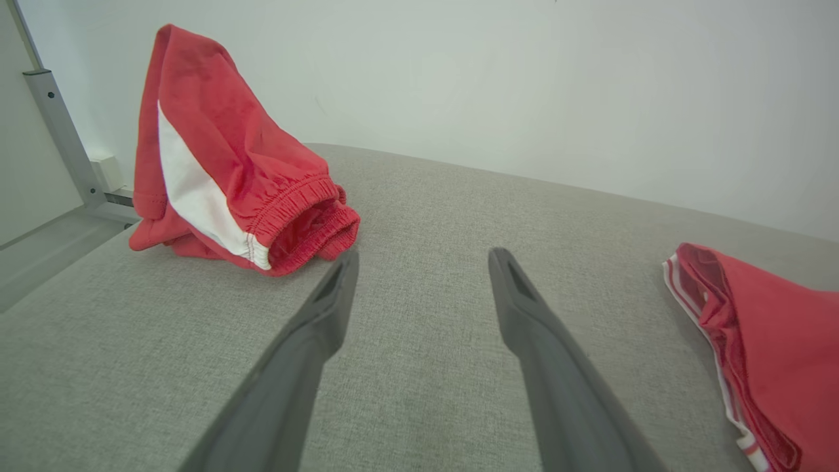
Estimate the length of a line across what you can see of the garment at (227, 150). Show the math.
Physical span ≈ 13.7 cm
Opposite edges: (139, 134), (327, 170)
Apparent span = sqrt((327 - 139)^2 + (170 - 134)^2) = 191 px
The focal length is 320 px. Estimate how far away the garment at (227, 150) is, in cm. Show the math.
Depth = focal length * physical span / apparent span = 320 * 13.7 / 191 = 23.0 cm
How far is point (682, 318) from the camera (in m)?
0.247
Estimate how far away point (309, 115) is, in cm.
64.9
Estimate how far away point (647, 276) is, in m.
0.283
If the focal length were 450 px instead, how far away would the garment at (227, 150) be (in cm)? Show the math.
Depth = focal length * physical span / apparent span = 450 * 13.7 / 191 = 32.3 cm
